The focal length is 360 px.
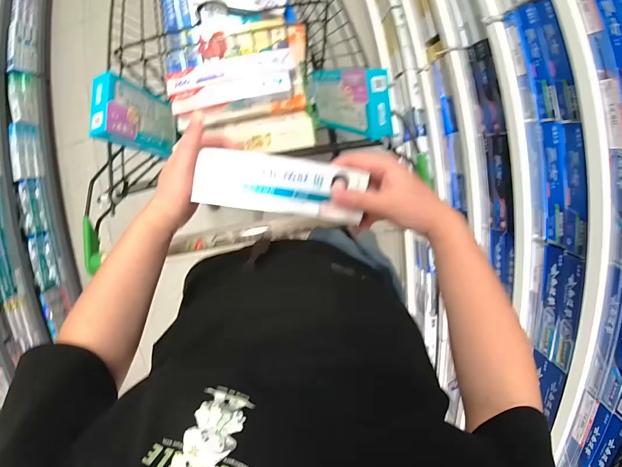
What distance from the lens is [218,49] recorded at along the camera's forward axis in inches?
32.74

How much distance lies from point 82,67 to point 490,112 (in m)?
1.66

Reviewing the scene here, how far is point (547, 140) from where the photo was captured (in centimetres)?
55.3

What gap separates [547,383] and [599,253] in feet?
1.09

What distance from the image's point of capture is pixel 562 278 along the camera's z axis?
22.06 inches

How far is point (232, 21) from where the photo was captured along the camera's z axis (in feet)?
2.77

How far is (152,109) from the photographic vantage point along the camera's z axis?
1.996ft

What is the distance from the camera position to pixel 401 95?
1.19 metres

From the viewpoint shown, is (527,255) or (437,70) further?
(437,70)

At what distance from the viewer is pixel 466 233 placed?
0.37m

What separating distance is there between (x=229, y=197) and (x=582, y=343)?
1.952 feet

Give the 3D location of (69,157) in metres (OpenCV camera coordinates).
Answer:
(-1.101, -0.397, 1.378)

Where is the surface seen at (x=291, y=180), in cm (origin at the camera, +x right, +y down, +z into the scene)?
(-2.0, -5.6, 37.7)

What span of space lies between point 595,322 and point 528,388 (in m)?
0.27

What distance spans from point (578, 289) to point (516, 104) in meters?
0.36

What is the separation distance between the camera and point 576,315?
512 millimetres

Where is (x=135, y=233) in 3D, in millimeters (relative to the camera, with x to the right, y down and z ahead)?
(-190, -4, 361)

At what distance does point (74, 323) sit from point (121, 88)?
1.366 ft

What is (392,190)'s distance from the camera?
15.06 inches
